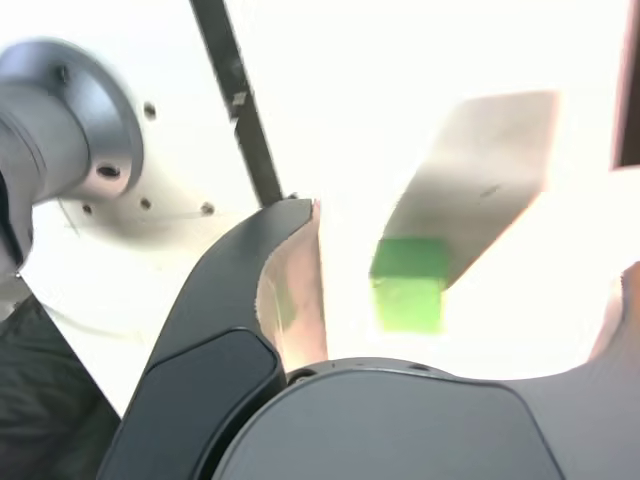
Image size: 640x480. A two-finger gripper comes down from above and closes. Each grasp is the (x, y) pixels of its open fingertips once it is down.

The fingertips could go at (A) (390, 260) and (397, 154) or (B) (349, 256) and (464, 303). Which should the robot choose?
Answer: B

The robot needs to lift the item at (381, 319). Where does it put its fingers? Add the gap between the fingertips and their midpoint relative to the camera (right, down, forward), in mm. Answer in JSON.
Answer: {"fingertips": [[362, 277], [468, 274]], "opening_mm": 63, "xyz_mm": [58, 21, 235]}

